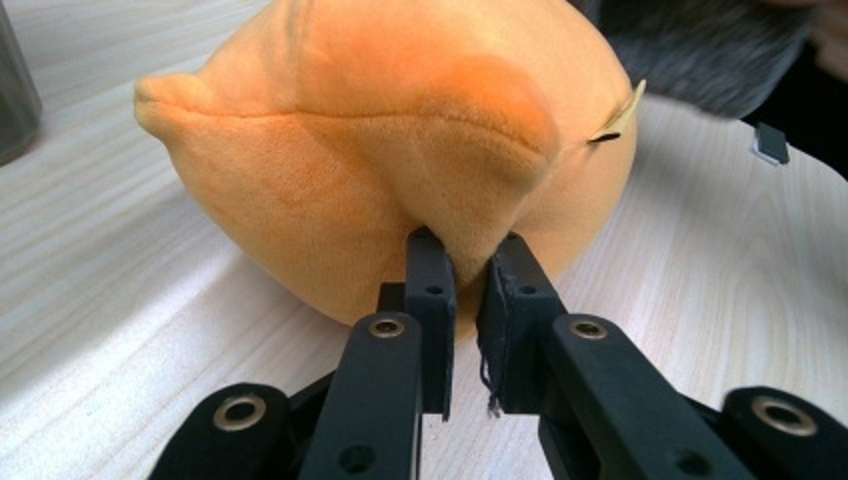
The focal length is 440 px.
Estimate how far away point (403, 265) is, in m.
0.11
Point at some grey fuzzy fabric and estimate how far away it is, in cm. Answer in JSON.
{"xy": [711, 49], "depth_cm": 18.0}
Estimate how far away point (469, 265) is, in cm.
9.7
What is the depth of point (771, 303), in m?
0.21
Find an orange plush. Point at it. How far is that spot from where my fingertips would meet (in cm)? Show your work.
Where the fingertips would meet: at (461, 268), depth ~ 11.4 cm
Orange plush: at (381, 117), depth ~ 9.0 cm
Forward = object depth - fingertip depth = 9.0 - 11.4 = -2.4 cm
Right of the fingertips ~ -1.9 cm
Down from the fingertips ~ -3.3 cm
Distance = sqrt(forward**2 + right**2 + down**2) = sqrt((-2.4)**2 + (-1.9)**2 + (-3.3)**2) = 4.5 cm
